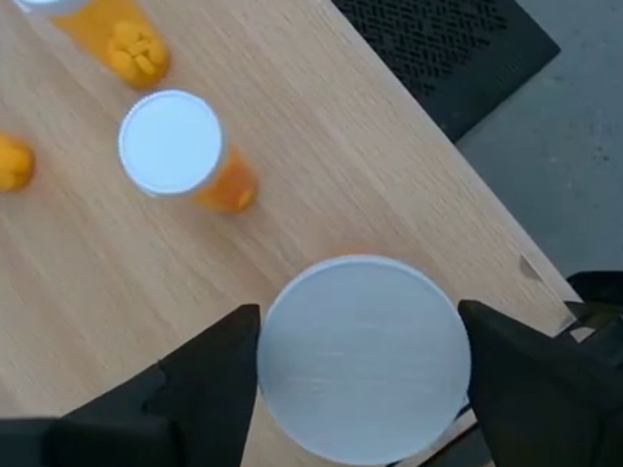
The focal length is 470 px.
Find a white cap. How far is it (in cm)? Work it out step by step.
Position in the image: (363, 354)
Edges: (257, 360), (470, 360)
Apparent size = 470 - 257 = 213 px
Actual size ~ 4.3 cm
Depth = focal length * actual size / apparent size = 470 * 4.3 / 213 = 9.5 cm
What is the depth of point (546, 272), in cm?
17.1
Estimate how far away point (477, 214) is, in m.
0.172
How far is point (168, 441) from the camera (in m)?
0.058
